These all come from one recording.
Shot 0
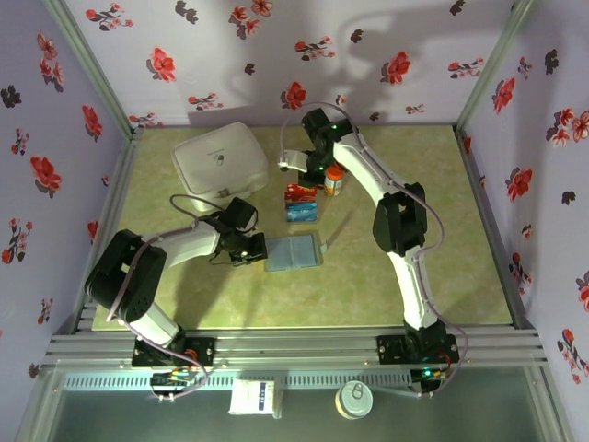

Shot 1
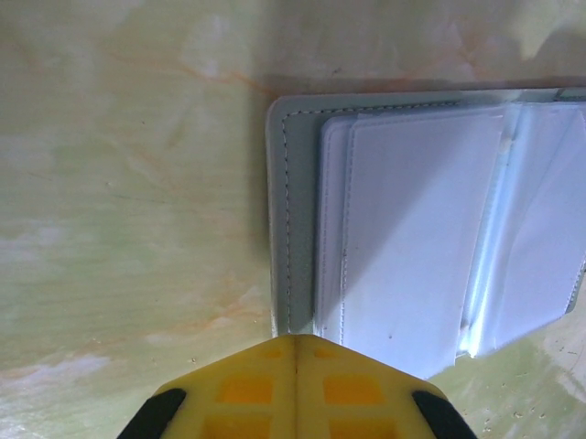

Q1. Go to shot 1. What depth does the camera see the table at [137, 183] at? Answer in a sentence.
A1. Seen from the camera, the table at [137, 183] lies at a depth of 2.9 in.

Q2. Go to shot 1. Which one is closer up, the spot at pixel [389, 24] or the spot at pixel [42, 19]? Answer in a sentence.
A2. Comparing how far the spot at pixel [389, 24] and the spot at pixel [42, 19] are from the camera, the nearer is the spot at pixel [42, 19].

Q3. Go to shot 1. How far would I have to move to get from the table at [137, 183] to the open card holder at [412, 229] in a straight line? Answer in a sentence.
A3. As the crow flies, the table at [137, 183] to the open card holder at [412, 229] is 2.9 in.

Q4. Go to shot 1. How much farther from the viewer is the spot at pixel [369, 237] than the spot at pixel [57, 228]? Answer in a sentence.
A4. From the viewpoint, the spot at pixel [369, 237] is farther than the spot at pixel [57, 228] by approximately 1.1 in.

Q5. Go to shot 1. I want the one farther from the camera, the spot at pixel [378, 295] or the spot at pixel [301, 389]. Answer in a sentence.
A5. Of the spot at pixel [378, 295] and the spot at pixel [301, 389], the one farther from the camera is the spot at pixel [378, 295].

